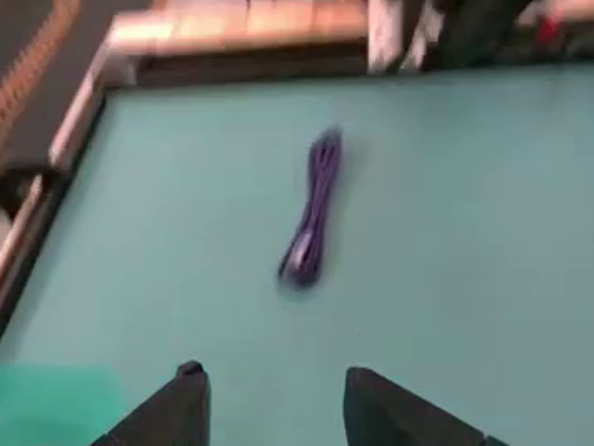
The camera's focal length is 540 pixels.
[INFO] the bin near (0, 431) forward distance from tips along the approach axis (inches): 8.7
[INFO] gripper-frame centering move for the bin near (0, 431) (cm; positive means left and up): [17.0, -16.1]
